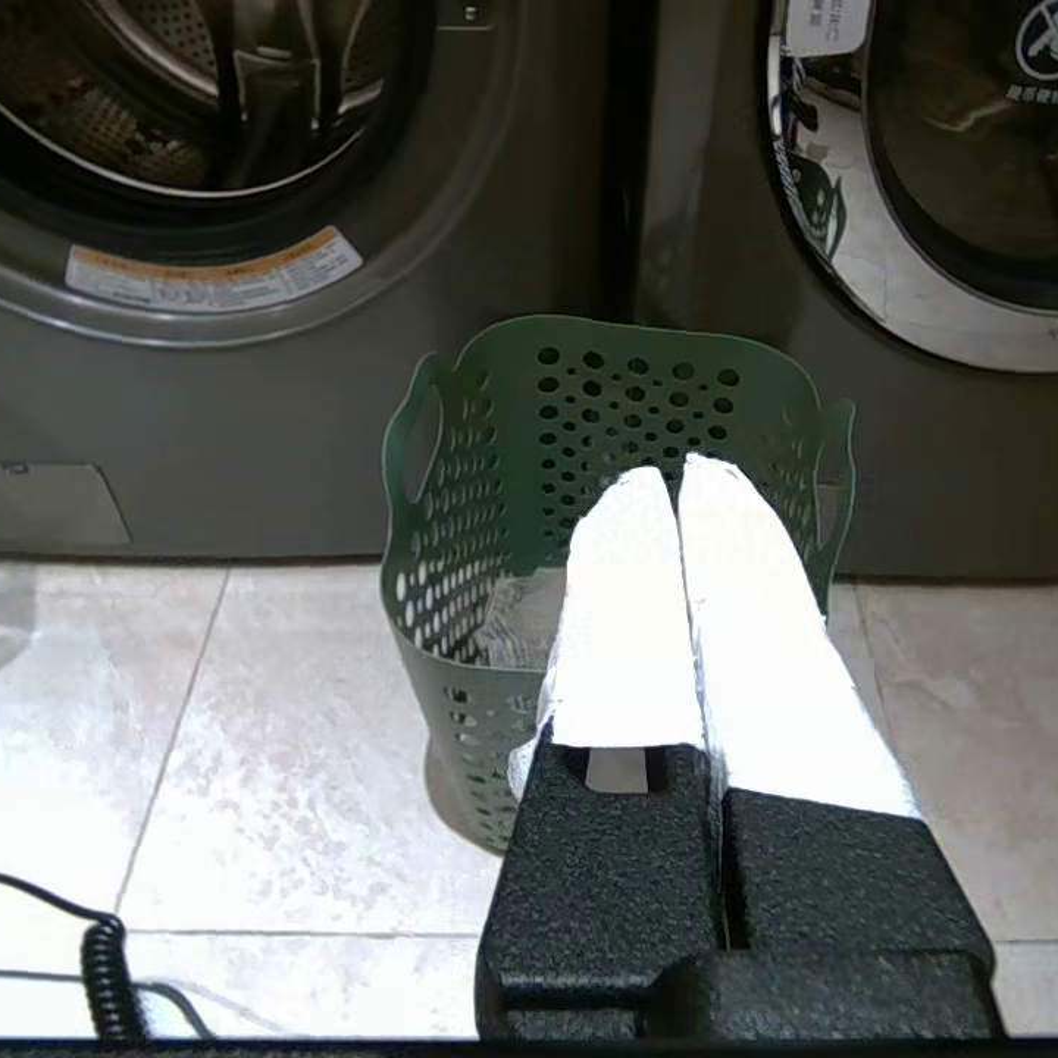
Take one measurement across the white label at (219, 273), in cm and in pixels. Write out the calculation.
Real size ≈ 25.0 cm
Endpoints: (68, 285), (360, 263)
Apparent size = sqrt((360 - 68)^2 + (285 - 263)^2) = 293 px
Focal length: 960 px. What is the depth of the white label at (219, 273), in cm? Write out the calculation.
Depth = focal length * real size / apparent size = 960 * 25.0 / 293 = 81.9 cm
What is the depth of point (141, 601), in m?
1.01
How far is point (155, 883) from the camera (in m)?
0.80
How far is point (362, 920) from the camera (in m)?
0.78
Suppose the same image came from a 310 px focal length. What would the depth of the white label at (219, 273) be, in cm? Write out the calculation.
Depth = focal length * real size / apparent size = 310 * 25.0 / 293 = 26.5 cm
